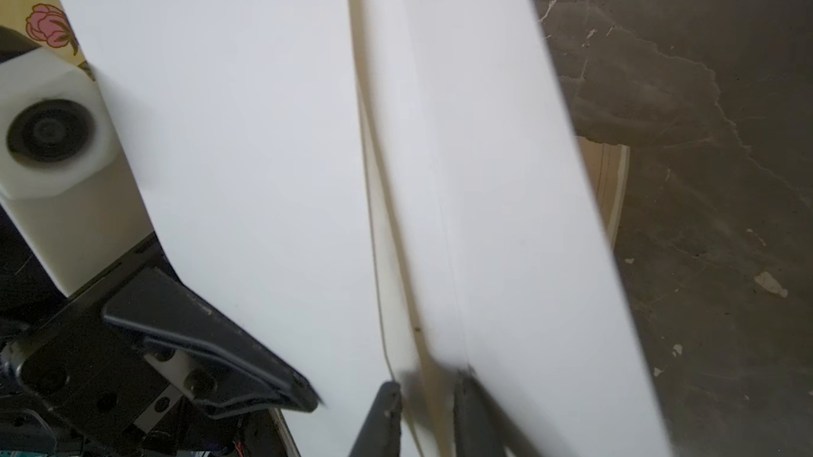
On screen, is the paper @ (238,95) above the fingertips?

Yes.

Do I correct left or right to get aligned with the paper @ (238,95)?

That's left.

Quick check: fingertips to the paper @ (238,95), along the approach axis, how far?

The paper @ (238,95) is 2.5 cm ahead.

